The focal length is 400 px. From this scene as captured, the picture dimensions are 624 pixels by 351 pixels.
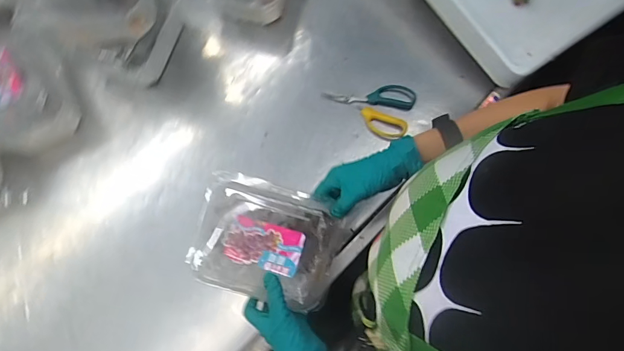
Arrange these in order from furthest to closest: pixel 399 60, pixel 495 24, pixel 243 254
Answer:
pixel 399 60 > pixel 495 24 > pixel 243 254

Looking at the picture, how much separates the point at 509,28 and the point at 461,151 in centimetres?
43.9

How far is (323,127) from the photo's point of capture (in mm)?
677

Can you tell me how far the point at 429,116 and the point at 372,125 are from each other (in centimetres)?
9.6

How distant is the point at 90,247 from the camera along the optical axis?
2.090 ft

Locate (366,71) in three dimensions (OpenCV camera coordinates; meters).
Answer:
(0.095, -0.184, 0.704)

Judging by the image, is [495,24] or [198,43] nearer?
[495,24]

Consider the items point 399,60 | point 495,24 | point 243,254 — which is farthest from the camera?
point 399,60

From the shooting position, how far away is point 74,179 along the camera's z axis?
0.69 metres

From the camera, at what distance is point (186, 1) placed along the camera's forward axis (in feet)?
2.33

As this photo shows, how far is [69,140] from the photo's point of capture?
0.73 meters

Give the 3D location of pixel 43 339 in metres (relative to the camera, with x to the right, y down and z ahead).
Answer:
(-0.418, 0.255, 0.621)

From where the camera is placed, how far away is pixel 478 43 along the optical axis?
0.62 meters

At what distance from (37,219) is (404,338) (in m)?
0.65

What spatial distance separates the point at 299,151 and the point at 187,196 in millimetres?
199

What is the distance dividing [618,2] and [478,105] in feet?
0.90

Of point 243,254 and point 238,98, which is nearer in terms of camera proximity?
point 243,254

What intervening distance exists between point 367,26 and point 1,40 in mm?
668

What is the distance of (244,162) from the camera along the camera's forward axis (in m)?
0.68

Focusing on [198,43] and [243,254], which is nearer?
[243,254]

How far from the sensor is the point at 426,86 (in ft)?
2.24

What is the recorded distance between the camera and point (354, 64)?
0.71 m

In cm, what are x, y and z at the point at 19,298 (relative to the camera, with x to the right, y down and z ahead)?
(-46.1, 19.5, 63.0)
